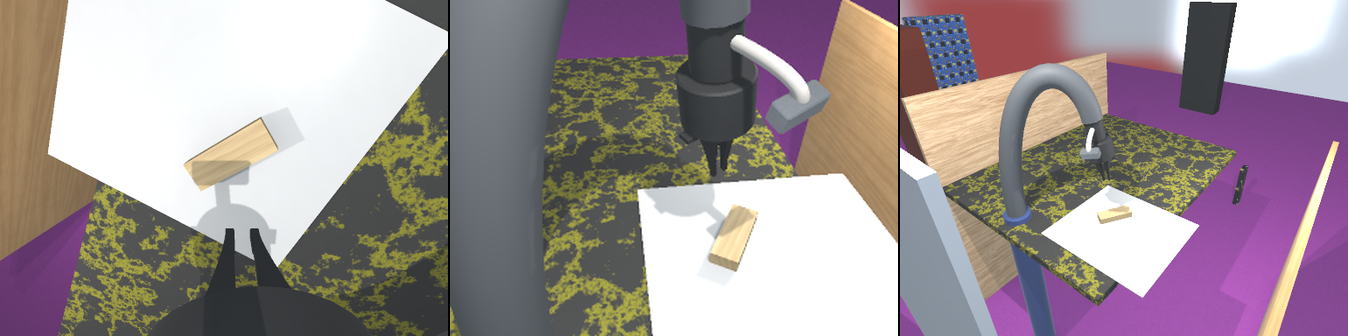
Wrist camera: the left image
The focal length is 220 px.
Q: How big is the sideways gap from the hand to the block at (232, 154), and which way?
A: For the fingers to line up with the block at (232, 154), the hand should shift 0.5 centimeters left.
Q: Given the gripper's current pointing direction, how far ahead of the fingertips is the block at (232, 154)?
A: The axial distance from the jaws to the block at (232, 154) is 11.2 centimeters.
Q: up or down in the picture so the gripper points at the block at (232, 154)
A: As shown by the wrist cam, the gripper reaches the block at (232, 154) in aim by moving up.
